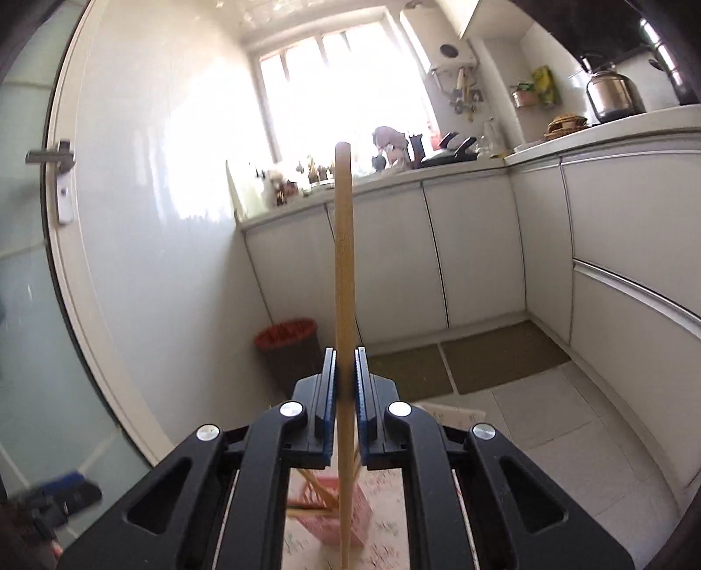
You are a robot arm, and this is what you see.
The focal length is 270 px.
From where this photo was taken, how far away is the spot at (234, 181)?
110.4 cm
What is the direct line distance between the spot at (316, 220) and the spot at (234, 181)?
44.6 cm
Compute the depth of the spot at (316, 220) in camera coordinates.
109.9 cm
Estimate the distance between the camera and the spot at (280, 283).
120.5 cm
